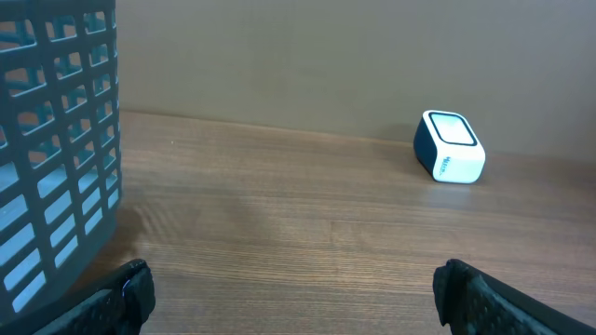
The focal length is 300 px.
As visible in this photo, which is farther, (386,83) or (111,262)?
(386,83)

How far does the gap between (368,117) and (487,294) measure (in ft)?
1.878

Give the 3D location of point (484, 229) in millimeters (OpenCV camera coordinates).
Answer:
(261, 86, 422)

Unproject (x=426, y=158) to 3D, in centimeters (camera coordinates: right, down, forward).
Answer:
(22.6, -1.8, 53.6)

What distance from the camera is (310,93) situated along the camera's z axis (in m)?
0.592

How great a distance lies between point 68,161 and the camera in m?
0.217

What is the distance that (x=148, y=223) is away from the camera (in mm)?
343

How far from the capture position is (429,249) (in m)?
0.370

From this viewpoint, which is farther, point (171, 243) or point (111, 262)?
point (171, 243)

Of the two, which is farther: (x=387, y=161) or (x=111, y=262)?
(x=387, y=161)

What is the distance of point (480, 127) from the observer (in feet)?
2.108

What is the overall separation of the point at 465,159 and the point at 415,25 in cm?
25.1

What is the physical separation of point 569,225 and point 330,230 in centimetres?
38.6

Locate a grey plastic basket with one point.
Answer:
(56, 140)

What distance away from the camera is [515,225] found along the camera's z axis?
439mm

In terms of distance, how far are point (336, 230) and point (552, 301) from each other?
24.5 cm

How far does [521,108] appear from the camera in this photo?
2.039 feet

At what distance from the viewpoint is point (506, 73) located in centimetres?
58.3
